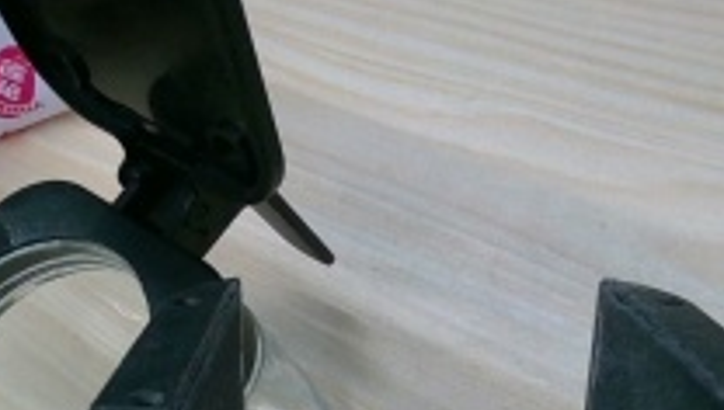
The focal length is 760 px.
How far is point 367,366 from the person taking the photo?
214 millimetres

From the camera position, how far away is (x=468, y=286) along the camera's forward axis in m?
0.220

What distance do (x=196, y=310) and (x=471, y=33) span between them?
8.12 inches

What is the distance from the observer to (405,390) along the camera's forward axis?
0.207 metres

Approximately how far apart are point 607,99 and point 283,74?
116mm

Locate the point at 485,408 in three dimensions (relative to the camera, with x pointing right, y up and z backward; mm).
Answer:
(33, -55, -198)

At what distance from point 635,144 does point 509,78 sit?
0.049m

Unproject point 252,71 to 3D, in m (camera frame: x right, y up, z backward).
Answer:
(-0.016, 0.019, -0.112)

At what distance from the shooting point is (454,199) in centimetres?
23.9

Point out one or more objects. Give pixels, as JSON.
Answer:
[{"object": "glass jar", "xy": [50, 376]}]

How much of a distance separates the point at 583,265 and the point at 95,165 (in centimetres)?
18.2

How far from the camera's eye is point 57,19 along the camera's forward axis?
144 millimetres

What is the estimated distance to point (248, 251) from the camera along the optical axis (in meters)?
0.247

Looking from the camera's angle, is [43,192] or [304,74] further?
[304,74]

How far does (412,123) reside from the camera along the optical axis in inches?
10.23

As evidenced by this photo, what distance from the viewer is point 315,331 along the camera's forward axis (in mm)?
225

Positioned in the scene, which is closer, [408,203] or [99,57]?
[99,57]

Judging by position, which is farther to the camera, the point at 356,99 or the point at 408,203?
the point at 356,99
